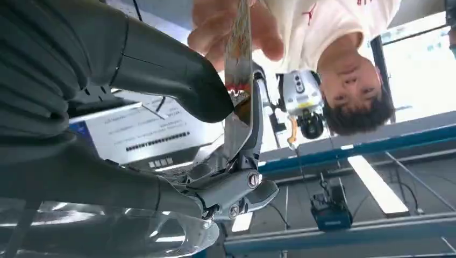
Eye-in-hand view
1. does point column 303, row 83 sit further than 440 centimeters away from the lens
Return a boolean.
false
